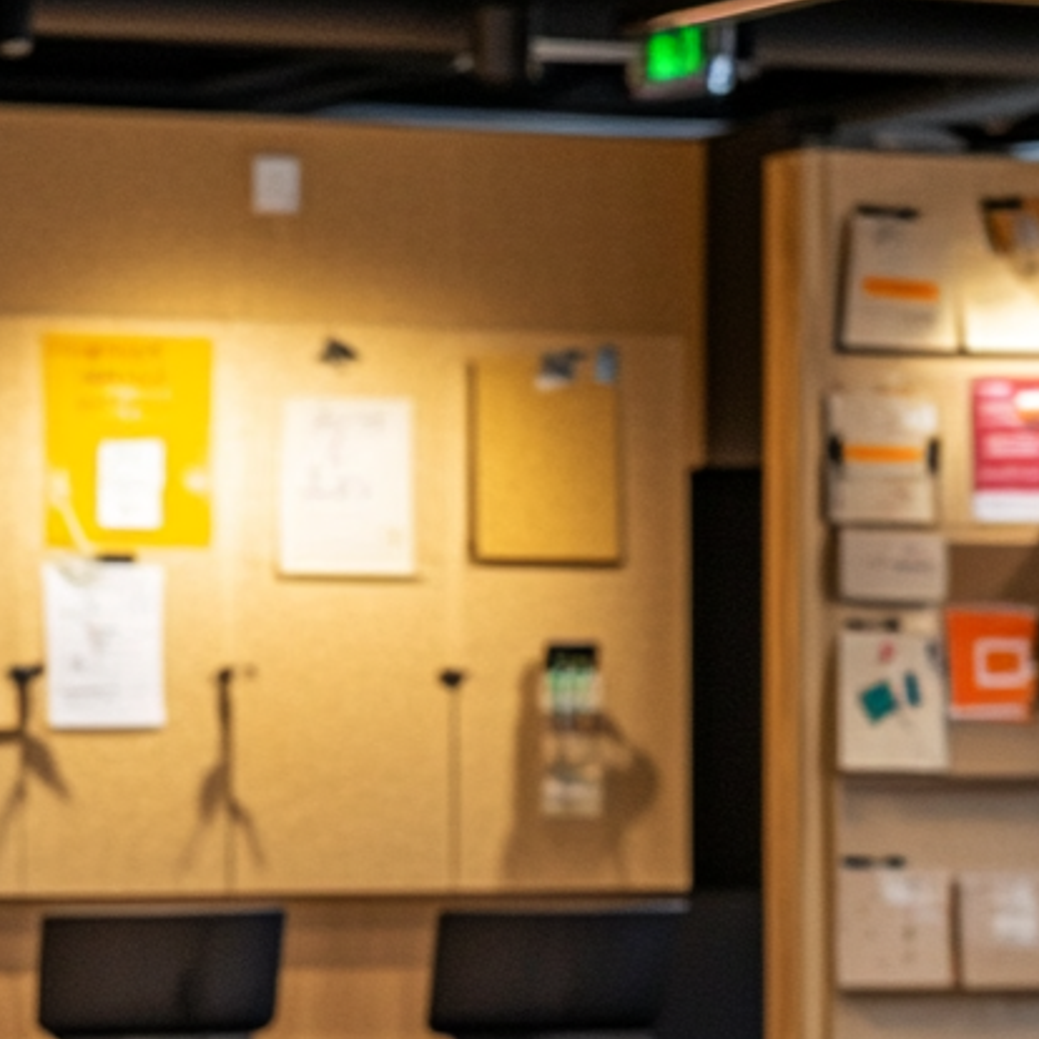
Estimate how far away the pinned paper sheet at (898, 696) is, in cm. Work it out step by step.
Edges: (891, 625), (891, 771)
True span ≈ 33.6 cm
Span in the image = 771 - 625 = 146 px
Focal length ≈ 4650 px
Depth = focal length × true span / span in the image = 4650 × 33.6 / 146 = 1070.1 cm
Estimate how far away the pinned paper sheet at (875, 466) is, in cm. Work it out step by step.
Edges: (880, 393), (880, 524)
True span ≈ 30.2 cm
Span in the image = 524 - 393 = 131 px
Depth = focal length × true span / span in the image = 4650 × 30.2 / 131 = 1072.0 cm
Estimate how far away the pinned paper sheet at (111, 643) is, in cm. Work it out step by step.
Edges: (103, 559), (103, 730)
True span ≈ 38.5 cm
Span in the image = 730 - 559 = 171 px
Depth = focal length × true span / span in the image = 4650 × 38.5 / 171 = 1046.9 cm
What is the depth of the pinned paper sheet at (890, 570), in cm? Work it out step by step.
Edges: (834, 563), (947, 567)
True span ≈ 26.1 cm
Span in the image = √((947 - 834)² + (567 - 563)²) = 113 px
Depth = focal length × true span / span in the image = 4650 × 26.1 / 113 = 1074.0 cm
